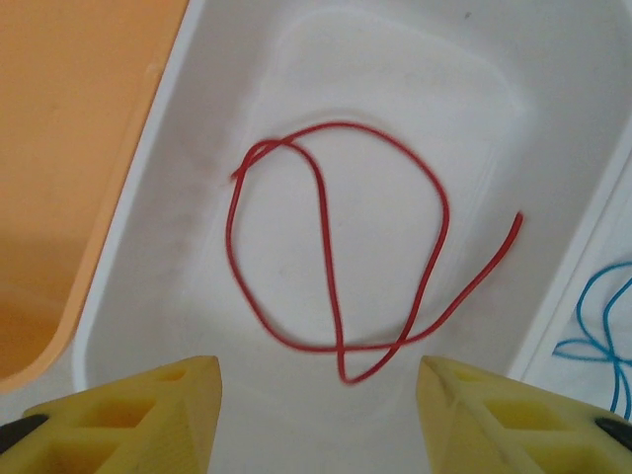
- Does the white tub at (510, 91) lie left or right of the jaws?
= right
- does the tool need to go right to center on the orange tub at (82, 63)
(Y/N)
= N.
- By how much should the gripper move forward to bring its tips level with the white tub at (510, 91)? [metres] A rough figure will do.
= 0.13
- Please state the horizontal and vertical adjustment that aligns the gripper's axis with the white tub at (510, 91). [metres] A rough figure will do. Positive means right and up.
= 0.09, 0.05
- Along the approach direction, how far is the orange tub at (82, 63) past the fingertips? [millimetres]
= 152
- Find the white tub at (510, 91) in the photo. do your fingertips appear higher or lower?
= Lower.
